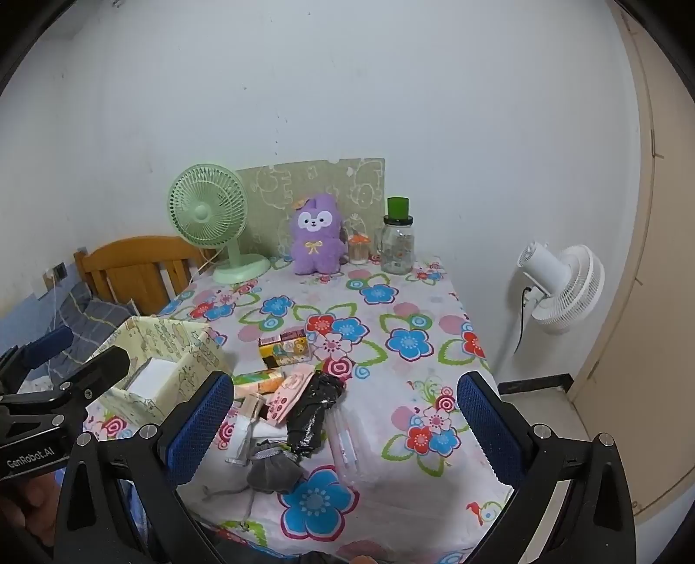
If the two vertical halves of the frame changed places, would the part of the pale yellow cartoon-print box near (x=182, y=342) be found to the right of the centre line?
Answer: Yes
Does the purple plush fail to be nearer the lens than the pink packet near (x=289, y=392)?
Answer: Yes
